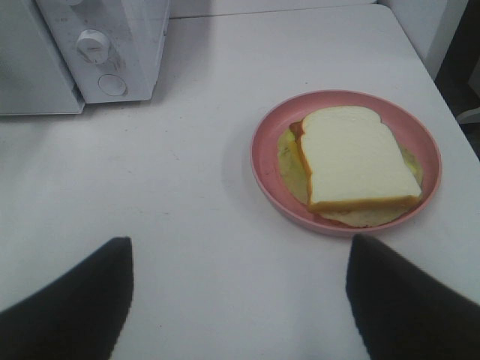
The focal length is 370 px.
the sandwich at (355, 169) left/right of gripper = right
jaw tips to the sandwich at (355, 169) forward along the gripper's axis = 0.25m
